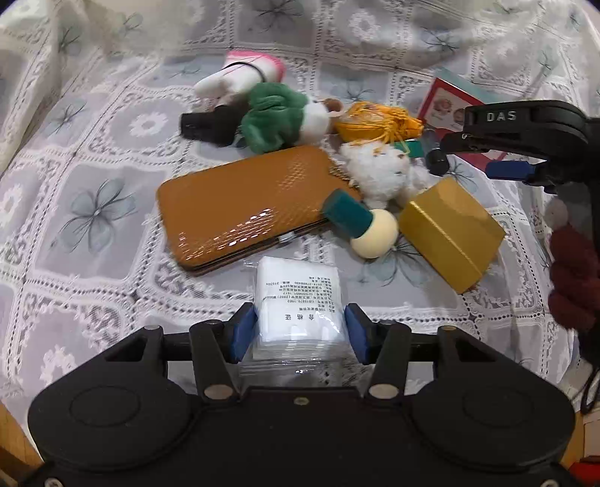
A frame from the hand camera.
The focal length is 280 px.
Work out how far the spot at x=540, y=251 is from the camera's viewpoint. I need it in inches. 10.3
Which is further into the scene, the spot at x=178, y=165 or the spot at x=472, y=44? spot at x=472, y=44
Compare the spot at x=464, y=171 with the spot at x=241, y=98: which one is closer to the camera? spot at x=241, y=98
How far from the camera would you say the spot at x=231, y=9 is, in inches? 10.6
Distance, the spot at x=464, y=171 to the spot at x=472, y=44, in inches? 8.5
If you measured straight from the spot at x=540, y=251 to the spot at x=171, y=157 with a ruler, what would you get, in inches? 17.1
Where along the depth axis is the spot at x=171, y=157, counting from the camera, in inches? 8.9
